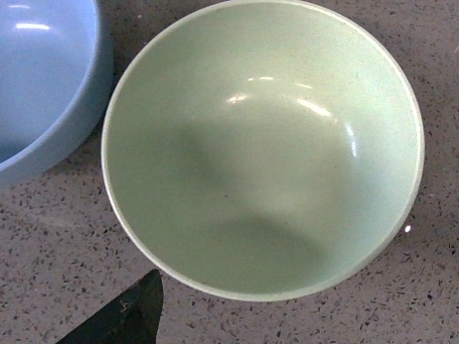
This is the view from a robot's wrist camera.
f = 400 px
Operator: Please estimate the fingertips' distance from the blue bowl located at (x=39, y=53). [inches] Digits only.
Robot: 8.8
